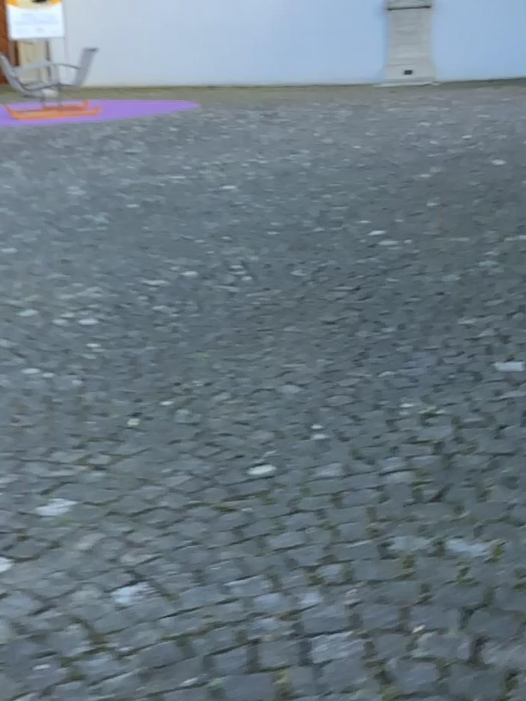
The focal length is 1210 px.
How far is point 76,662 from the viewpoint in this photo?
2347 mm

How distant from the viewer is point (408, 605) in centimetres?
250

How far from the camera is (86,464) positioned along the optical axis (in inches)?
134

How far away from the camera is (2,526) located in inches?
118

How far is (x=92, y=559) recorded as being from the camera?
9.16ft

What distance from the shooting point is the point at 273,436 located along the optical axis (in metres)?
3.56

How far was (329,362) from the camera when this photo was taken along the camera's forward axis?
4.28 m

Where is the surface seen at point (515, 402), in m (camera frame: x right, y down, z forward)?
(0.78, 0.16, 3.72)

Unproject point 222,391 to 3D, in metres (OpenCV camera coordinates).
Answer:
(-0.13, 0.14, 4.03)

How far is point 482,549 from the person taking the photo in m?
2.75

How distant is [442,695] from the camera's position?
217cm
